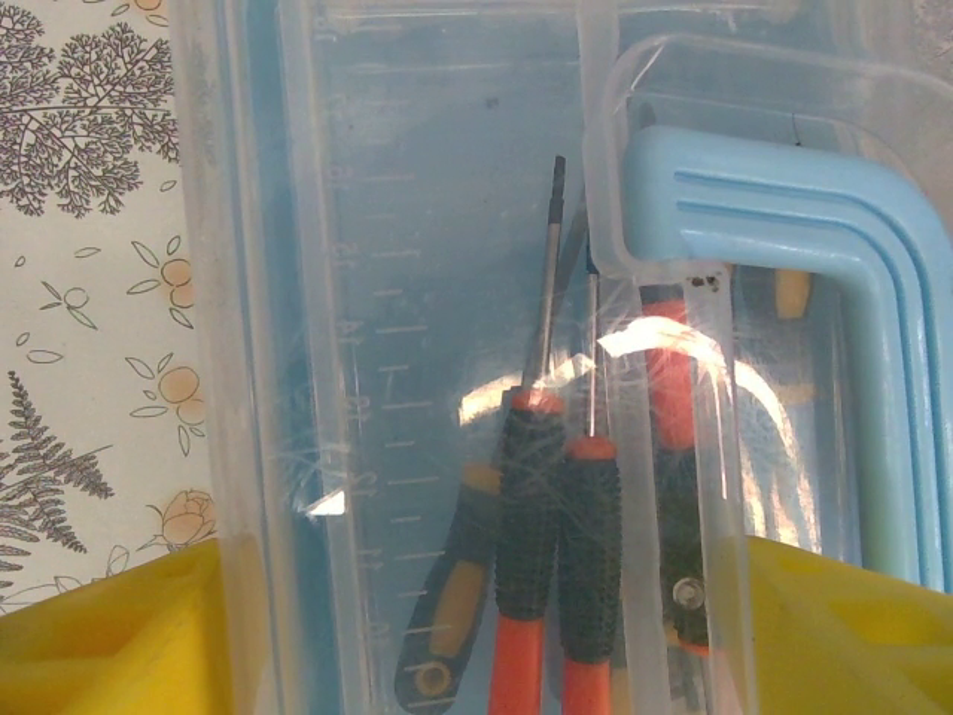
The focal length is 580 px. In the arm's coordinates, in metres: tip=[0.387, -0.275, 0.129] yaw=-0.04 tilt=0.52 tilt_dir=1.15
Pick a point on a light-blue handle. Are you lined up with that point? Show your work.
Light-blue handle: at (839, 216)
Spot straight below the gripper: (427, 472)
Offset right in the image ≈ 0.056 m
Offset up in the image ≈ 0.057 m
Image right, in the arm's axes = (cos(yaw), sin(yaw)) = (cos(-0.04), sin(-0.04)) = (0.999, -0.040)
Image up, in the arm's axes = (-sin(yaw), cos(yaw)) = (0.040, 0.999)
Move = offset right × image right + offset up × image up = 0.056 × (0.999, -0.040) + 0.057 × (0.040, 0.999) = (0.058, 0.055) m
Goal = tip + move = (0.387, -0.275) + (0.058, 0.055) = (0.445, -0.220) m
Length of the move = √(0.058² + 0.055²) = 0.080 m
Lined up (within 0.02 m)? 0.080 ≥ 0.02, so no
